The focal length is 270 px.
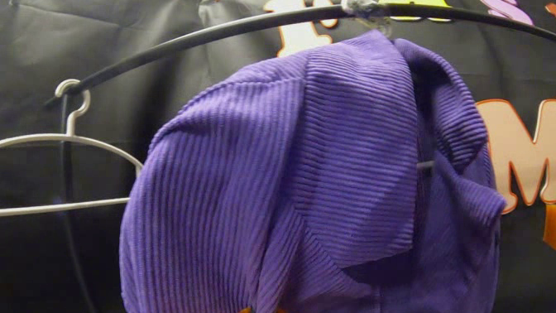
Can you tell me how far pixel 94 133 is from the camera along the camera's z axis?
1.385 ft

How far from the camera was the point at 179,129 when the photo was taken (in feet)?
0.41

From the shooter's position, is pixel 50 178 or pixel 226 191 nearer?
pixel 226 191

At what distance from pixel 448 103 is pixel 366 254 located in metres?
0.12

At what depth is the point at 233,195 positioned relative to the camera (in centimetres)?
12.5

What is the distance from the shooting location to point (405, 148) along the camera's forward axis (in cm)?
13.6

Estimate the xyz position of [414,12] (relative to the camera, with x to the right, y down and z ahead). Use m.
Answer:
(0.130, -0.161, 0.193)

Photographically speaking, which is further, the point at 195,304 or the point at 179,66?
the point at 179,66

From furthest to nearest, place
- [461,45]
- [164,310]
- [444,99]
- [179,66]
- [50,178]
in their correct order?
[179,66] → [461,45] → [50,178] → [444,99] → [164,310]

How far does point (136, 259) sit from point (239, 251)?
0.05 m

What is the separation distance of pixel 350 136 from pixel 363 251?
0.07 metres

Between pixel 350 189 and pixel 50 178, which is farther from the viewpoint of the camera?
pixel 50 178

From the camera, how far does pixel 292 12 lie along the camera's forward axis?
20.9 centimetres

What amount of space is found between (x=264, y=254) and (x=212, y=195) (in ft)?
0.14

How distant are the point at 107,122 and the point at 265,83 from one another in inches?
18.08

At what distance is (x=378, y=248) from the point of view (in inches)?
5.08

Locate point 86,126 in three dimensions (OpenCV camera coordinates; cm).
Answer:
(-36.2, -7.9, 40.8)

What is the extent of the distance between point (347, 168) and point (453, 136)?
70mm

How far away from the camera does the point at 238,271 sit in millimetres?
121

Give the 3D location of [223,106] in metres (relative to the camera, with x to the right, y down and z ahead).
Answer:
(-0.027, -0.029, 0.130)

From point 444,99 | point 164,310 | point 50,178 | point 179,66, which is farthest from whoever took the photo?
point 179,66

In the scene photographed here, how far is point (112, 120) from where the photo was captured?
1.524ft

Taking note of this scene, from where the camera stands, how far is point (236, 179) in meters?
0.13
